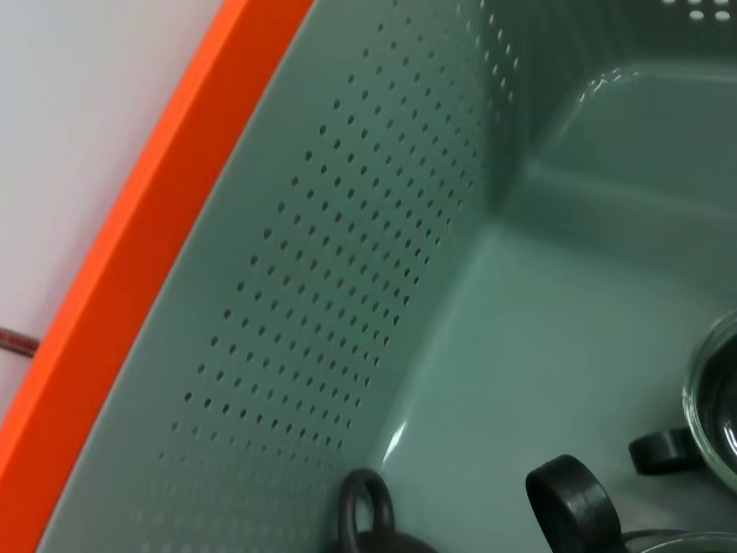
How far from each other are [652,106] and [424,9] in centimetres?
13.7

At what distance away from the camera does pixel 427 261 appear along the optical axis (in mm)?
342

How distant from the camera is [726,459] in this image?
260 mm

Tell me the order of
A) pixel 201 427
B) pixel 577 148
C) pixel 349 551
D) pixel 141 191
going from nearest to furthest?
pixel 141 191 → pixel 201 427 → pixel 349 551 → pixel 577 148

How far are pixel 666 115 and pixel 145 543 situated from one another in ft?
0.929

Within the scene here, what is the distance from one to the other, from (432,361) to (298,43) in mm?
177

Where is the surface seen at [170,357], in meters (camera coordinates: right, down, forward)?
(-0.063, 0.026, 0.237)

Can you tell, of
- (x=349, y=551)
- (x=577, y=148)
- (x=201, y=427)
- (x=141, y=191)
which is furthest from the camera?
(x=577, y=148)

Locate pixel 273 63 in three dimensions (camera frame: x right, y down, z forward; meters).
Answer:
(-0.029, -0.065, 0.231)

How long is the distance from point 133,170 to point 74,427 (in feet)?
0.250

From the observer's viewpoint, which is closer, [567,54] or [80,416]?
[80,416]

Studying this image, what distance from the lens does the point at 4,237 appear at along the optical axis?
20.7 cm

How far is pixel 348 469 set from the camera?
34.4 cm

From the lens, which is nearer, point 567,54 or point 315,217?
point 315,217

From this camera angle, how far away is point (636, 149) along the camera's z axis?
0.350 metres

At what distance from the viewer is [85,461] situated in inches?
8.75

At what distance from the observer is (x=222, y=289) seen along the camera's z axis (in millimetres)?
246

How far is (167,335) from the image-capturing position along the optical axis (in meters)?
0.233

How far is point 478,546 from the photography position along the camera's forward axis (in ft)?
1.058

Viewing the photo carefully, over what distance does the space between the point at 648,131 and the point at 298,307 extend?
0.187m

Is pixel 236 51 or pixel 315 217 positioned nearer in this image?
pixel 236 51

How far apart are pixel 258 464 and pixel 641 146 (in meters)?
0.221

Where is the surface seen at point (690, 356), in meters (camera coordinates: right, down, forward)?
(0.130, 0.032, 0.309)
